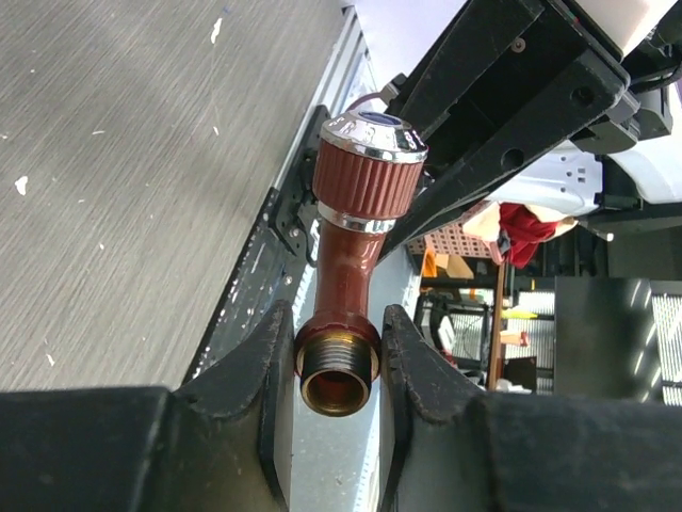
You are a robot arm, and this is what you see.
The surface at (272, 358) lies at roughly 0.107 m from the camera.
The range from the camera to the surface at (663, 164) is 0.386 m.
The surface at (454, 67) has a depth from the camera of 0.177 m.
